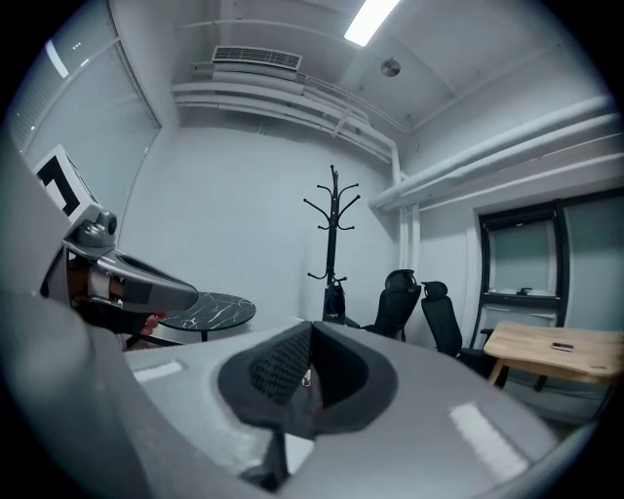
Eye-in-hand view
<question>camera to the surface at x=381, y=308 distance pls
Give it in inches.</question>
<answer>39.3in</answer>
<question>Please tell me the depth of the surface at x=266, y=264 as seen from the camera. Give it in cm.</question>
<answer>148.8cm</answer>
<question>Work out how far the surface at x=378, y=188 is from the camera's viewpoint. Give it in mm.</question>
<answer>2080mm</answer>
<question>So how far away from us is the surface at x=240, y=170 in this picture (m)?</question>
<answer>1.438m</answer>
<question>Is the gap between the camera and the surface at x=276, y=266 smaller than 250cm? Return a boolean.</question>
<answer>true</answer>
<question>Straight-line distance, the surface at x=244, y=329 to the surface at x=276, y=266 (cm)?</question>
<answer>77.8cm</answer>
